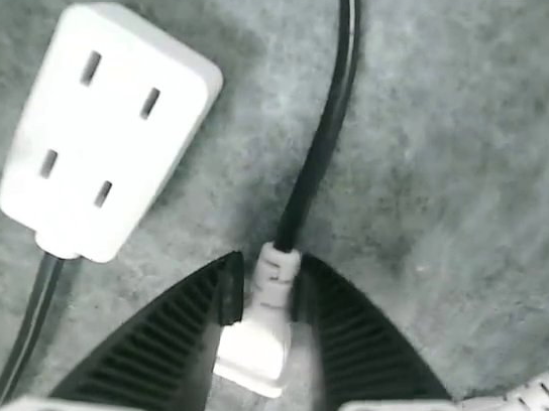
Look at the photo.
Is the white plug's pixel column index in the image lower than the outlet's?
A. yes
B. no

B. no

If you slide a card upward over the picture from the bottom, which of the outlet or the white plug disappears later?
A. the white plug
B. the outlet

B. the outlet

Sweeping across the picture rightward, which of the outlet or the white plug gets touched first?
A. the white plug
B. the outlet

B. the outlet

